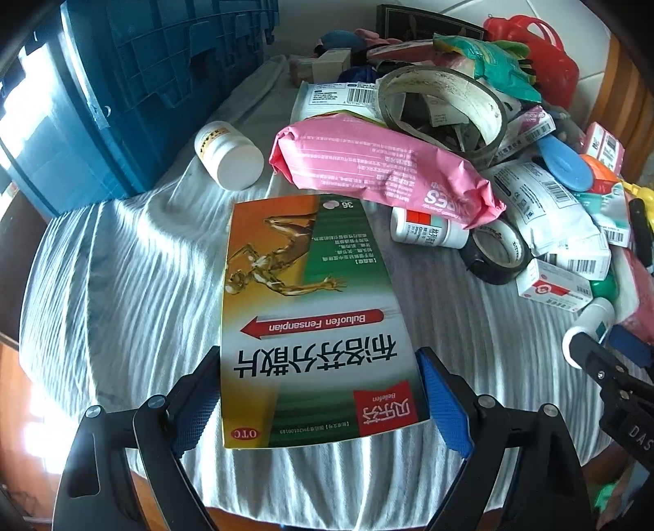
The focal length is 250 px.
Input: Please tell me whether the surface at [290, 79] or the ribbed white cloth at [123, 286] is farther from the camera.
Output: surface at [290, 79]
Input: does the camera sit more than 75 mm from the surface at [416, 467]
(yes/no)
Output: yes
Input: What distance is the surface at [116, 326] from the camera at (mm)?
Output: 143
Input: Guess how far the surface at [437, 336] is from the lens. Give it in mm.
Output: 132
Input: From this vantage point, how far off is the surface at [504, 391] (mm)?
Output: 111
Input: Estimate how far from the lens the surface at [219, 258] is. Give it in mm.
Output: 161
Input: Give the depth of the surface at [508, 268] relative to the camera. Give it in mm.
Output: 133
